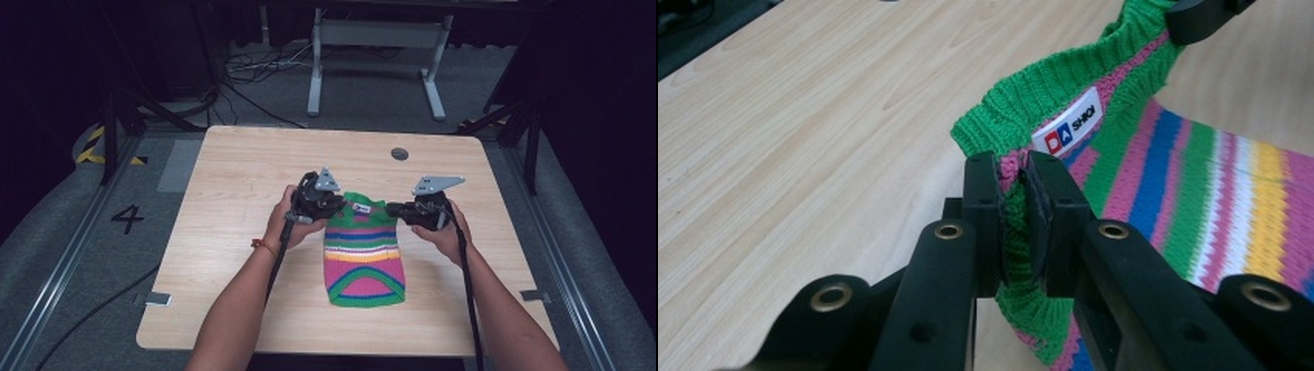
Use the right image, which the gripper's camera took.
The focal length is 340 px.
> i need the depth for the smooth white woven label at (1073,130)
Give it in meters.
0.130 meters
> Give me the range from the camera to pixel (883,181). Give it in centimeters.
20.2 centimeters
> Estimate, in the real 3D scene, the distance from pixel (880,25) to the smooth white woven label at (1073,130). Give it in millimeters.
229 millimeters
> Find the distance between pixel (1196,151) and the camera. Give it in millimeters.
192 millimeters
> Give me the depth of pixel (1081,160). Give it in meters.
0.190 meters
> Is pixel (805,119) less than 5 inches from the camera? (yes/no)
No
